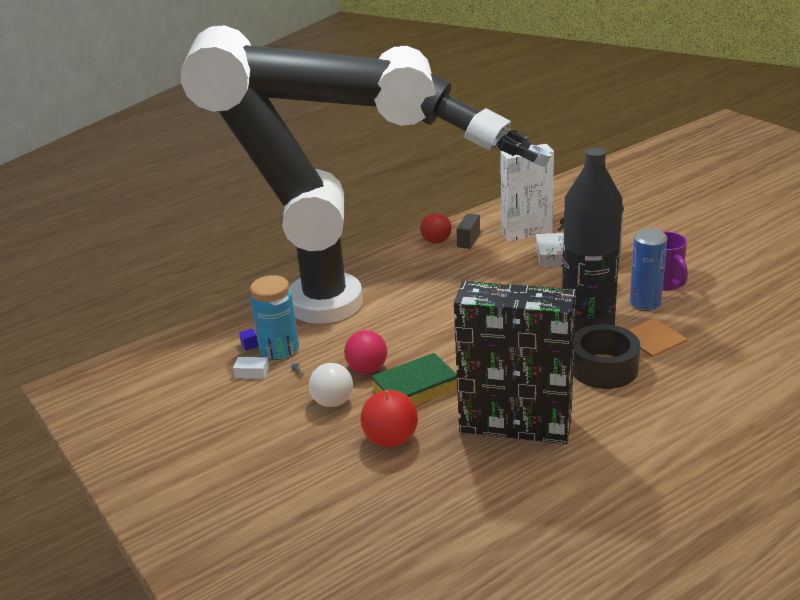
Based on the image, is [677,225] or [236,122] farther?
[677,225]

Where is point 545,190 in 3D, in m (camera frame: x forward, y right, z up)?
(1.839, 0.276, 0.208)

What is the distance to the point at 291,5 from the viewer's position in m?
5.450

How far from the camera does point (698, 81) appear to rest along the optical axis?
4.439 meters

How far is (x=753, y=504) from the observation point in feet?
4.086

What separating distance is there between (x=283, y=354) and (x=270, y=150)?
0.329 metres

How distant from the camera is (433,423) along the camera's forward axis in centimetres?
142.6

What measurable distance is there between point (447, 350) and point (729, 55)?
365.3 centimetres

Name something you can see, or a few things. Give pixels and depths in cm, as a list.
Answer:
- ball (365, 351): 149.9 cm
- bottle (592, 242): 148.7 cm

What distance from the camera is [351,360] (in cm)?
150.9

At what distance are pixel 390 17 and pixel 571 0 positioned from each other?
1.157 m

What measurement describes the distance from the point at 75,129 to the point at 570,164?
88.82 inches

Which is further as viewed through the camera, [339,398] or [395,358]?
[395,358]

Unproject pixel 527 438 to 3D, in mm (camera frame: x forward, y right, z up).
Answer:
(1379, 181, -197)

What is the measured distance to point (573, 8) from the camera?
4.989m

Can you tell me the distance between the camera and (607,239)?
1.488m

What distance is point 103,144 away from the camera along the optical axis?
13.986 ft

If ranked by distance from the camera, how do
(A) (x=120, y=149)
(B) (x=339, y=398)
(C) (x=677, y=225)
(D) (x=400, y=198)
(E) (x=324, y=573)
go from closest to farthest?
(E) (x=324, y=573), (B) (x=339, y=398), (C) (x=677, y=225), (D) (x=400, y=198), (A) (x=120, y=149)
